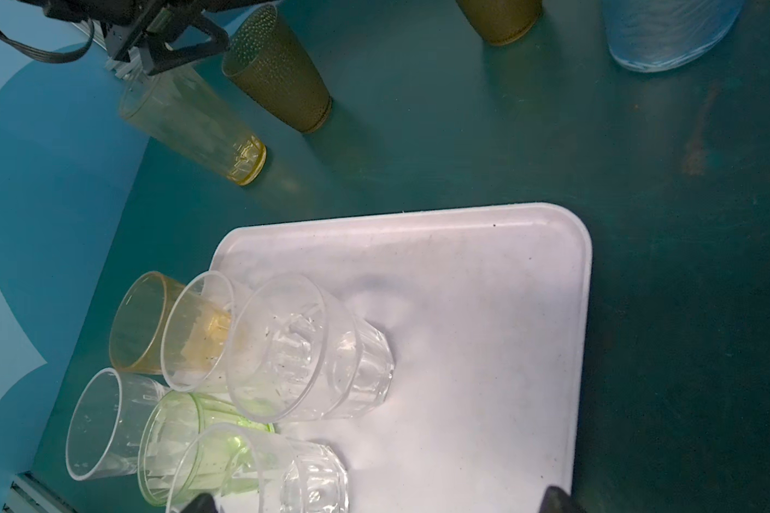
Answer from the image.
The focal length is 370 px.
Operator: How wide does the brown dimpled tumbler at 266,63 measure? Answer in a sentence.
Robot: For the brown dimpled tumbler at 266,63, the width is 0.069m.
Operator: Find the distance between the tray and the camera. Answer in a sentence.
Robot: The photo places the tray at a depth of 0.260m.
